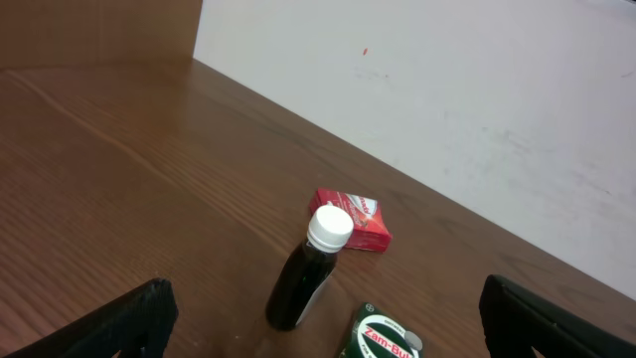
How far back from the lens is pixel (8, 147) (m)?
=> 0.318m
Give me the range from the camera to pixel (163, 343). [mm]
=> 90mm
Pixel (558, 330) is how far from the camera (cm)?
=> 6.5cm
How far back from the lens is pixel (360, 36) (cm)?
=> 57.2cm
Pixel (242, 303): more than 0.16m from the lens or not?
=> yes
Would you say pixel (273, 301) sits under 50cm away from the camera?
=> yes
